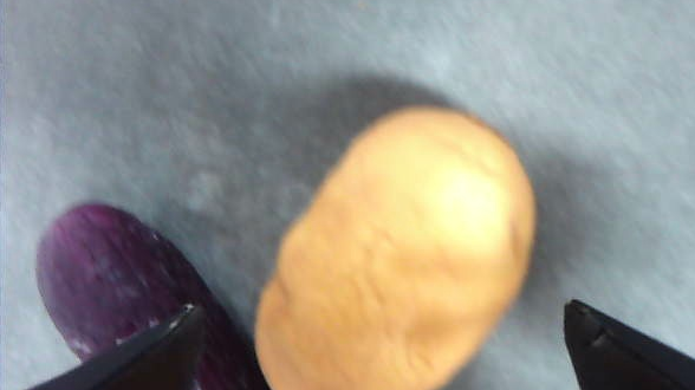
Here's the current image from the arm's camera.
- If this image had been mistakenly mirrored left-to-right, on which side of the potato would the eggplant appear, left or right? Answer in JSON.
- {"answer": "right"}
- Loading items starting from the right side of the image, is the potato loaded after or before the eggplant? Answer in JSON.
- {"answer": "before"}
